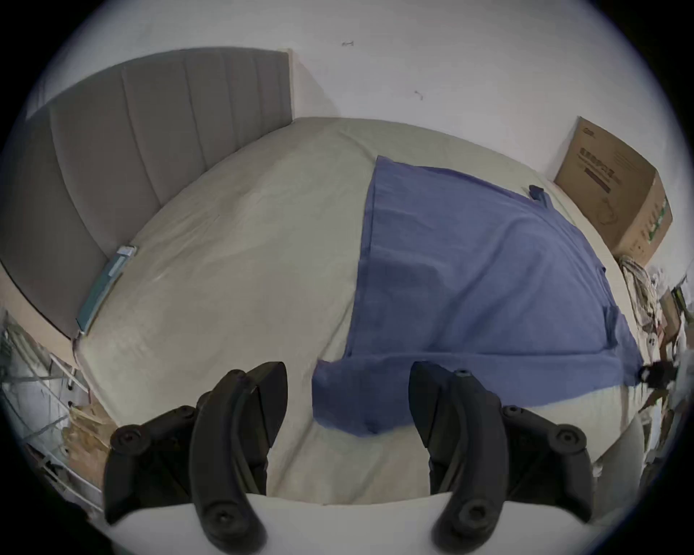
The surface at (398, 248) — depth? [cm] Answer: About 22.5 cm
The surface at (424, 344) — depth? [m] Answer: About 0.158 m
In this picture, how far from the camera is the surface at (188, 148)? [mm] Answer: About 310 mm
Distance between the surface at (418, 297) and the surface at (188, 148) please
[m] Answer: About 0.544 m
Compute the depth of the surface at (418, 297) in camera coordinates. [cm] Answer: About 18.7 cm
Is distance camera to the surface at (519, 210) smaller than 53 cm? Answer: Yes
